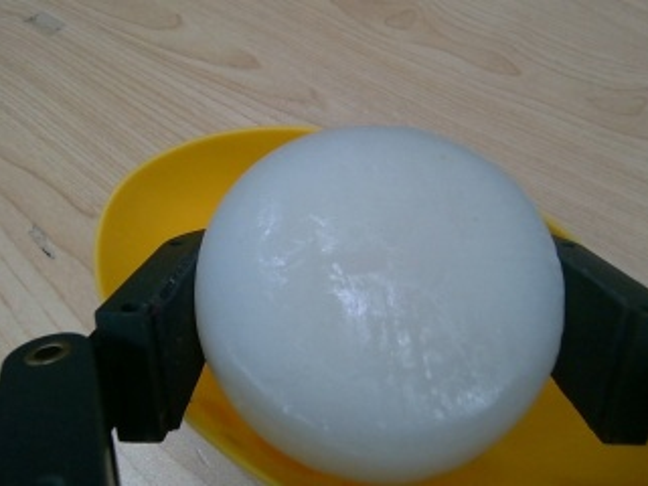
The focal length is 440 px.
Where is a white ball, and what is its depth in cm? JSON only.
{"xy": [379, 278], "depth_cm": 7.1}
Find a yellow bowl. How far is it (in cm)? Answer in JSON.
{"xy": [165, 201], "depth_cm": 11.4}
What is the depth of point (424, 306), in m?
0.07
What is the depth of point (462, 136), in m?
0.17
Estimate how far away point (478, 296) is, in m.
0.07
